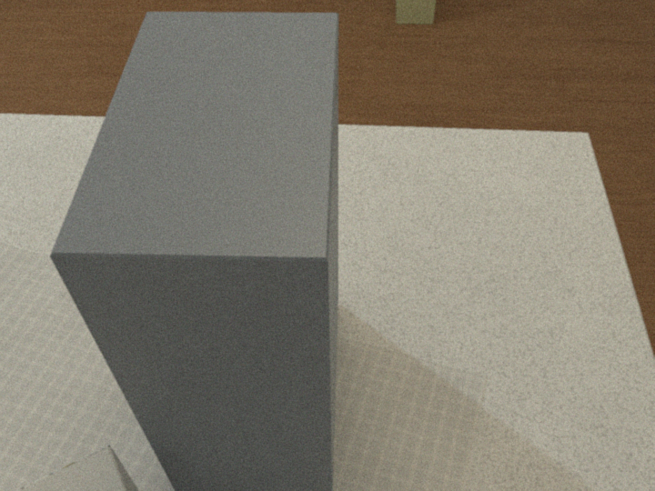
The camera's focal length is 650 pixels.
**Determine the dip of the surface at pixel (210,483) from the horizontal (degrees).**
90

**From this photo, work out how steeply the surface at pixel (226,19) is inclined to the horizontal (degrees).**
0

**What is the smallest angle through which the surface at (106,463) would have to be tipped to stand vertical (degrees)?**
90

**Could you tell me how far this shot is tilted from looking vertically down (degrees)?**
40

